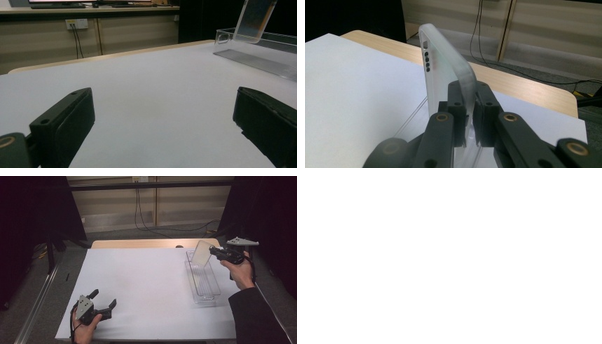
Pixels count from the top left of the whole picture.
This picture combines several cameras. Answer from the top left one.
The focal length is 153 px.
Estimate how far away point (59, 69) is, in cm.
36.4
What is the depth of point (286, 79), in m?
0.336
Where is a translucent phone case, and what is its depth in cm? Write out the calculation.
Pixel: (255, 17)
Edge pixels: (240, 14), (266, 24)
Span in pixels = √((266 - 240)² + (24 - 14)²) = 28 px
True span ≈ 7.1 cm
Distance = focal length × true span / span in pixels = 153 × 7.1 / 28 = 38.8 cm
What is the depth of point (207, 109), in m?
0.245
